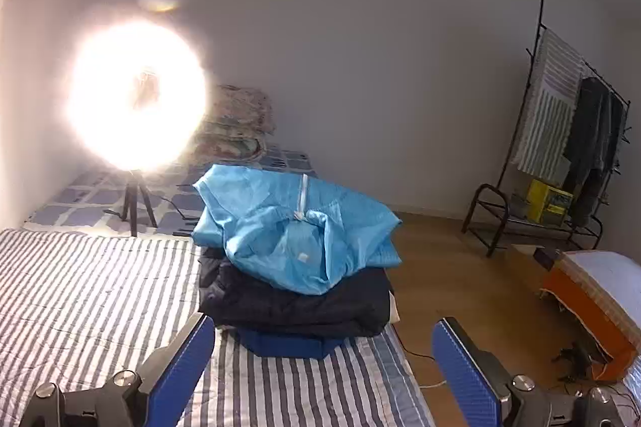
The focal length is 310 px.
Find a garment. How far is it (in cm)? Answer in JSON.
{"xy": [355, 309], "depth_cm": 41.0}
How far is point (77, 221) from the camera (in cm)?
63.1
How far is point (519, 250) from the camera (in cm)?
152.2
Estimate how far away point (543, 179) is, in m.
1.58
